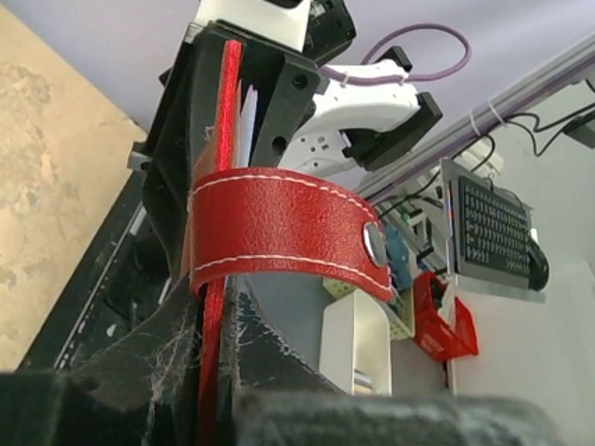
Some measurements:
At what distance from the camera does the spot at <219, 236> appear? Round it.
Answer: 0.10 m
is the spot at <514, 377> closer than 2.3 m to the camera
Answer: No
Now determine: the spot at <206, 201> or the spot at <505, 350>, which is farther from the camera?
Answer: The spot at <505, 350>
What's the distance from my viewpoint to the spot at <496, 211>? Round it.
Answer: 0.93 m
